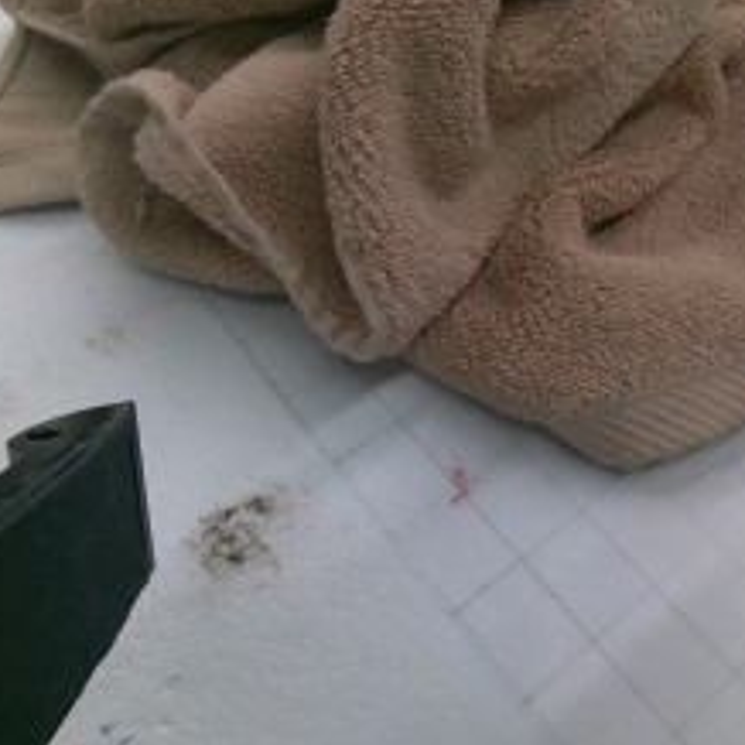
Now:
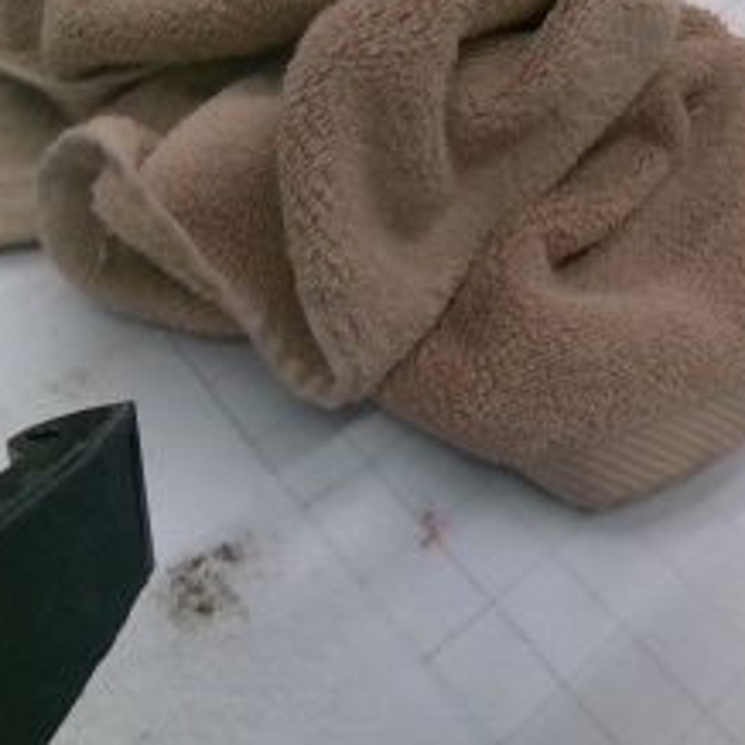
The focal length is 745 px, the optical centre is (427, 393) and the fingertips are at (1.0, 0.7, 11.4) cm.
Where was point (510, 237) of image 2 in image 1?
[546, 198]
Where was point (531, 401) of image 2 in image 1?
[565, 358]
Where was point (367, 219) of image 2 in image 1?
[406, 172]
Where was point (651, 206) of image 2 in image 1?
[686, 175]
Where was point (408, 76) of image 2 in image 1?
[450, 28]
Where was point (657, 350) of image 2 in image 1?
[693, 311]
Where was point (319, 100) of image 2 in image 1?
[362, 50]
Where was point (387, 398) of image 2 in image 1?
[421, 355]
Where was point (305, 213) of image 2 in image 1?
[346, 162]
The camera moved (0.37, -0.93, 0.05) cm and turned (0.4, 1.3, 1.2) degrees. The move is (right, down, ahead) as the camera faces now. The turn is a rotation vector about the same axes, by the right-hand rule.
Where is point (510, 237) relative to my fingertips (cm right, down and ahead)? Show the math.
Same point in image 1: (546, 198)
Lens distortion: small
Corrected for the turn = (546, 198) rotated by (-0.4, -1.3, -1.2) degrees = (524, 202)
Parallax in y = 202 - 237 = -35 px
Pixels from centre = 202 - 393 = -191 px
Depth = (focal length * move down - pixels from centre * move ahead) / parallax = (745 * (-0.93) - (-191) * 0.05) / (-35) = (-692.85 - (-9.55)) / (-35) = -683.3 / (-35) = 19.5 cm
Right of the camera = (x - centre x) * depth / focal length = (510 - 427) * 19.5 / 745 = 2.2 cm
Down from the camera = (y - centre y) * depth / focal length = (237 - 393) * 19.5 / 745 = -4.1 cm
From the fingertips = (right, down, depth) - fingertips = (2.2, -4.1, 19.5) - (1.0, 0.7, 11.4) = (1.2, -4.8, 8.1) cm
Would closing now pinch that exact spot? no
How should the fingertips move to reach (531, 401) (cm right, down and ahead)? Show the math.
Same point in image 1: (565, 358)
Lens distortion: small
Corrected for the turn = (565, 358) rotated by (-0.4, -1.3, -1.2) degrees = (547, 361)
Parallax in y = 361 - 401 = -40 px
Pixels from centre = 361 - 393 = -32 px
Depth = (focal length * move down - pixels from centre * move ahead) / parallax = (745 * (-0.93) - (-32) * 0.05) / (-40) = (-692.85 - (-1.6)) / (-40) = -691.25 / (-40) = 17.3 cm
Right of the camera = (x - centre x) * depth / focal length = (531 - 427) * 17.3 / 745 = 2.4 cm
Down from the camera = (y - centre y) * depth / focal length = (401 - 393) * 17.3 / 745 = 0.2 cm
From the fingertips = (right, down, depth) - fingertips = (2.4, 0.2, 17.3) - (1.0, 0.7, 11.4) = (1.4, -0.5, 5.9) cm
Would closing now pinch that exact spot? no
